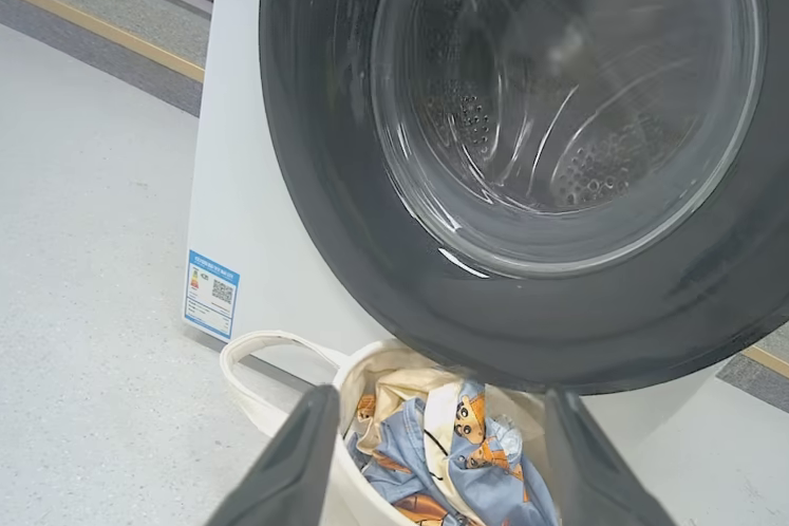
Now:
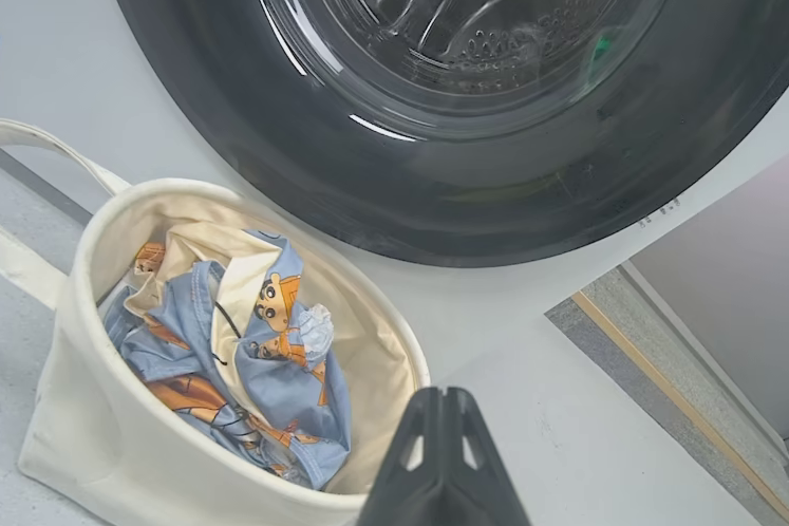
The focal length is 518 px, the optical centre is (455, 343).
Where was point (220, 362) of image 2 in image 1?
[437, 479]
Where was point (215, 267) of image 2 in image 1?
[418, 402]
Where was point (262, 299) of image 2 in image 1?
[459, 419]
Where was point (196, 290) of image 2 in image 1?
[408, 424]
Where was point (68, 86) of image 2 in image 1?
[287, 294]
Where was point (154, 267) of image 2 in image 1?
[370, 413]
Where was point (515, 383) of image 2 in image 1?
[706, 455]
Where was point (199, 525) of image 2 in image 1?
out of view
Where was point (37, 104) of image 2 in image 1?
[268, 312]
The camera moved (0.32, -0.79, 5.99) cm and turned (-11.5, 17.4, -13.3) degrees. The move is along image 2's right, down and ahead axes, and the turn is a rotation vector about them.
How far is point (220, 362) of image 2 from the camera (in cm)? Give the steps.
Same point in image 1: (437, 479)
Lens distortion: small
Corrected for the turn = (437, 479) rotated by (11.5, -17.4, 13.3) degrees = (256, 351)
Disparity in x = 256 - 220 = 36 px
Pixels from centre = 256 - 455 = -199 px
Depth = (focal length × move right - pixels from centre × move ahead) / disparity = (518 × 0.32 - (-199) × 5.99) / 36 = (165.76 - (-1192.01)) / 36 = 1357.77 / 36 = 37.7 cm
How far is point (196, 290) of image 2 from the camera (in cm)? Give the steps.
Same point in image 1: (408, 424)
Lens distortion: small
Corrected for the turn = (408, 424) rotated by (11.5, -17.4, 13.3) degrees = (235, 289)
Disparity in x = 235 - 196 = 39 px
Pixels from centre = 235 - 455 = -220 px
Depth = (focal length × move right - pixels from centre × move ahead) / disparity = (518 × 0.32 - (-220) × 5.99) / 39 = (165.76 - (-1317.8)) / 39 = 1483.56 / 39 = 38.0 cm
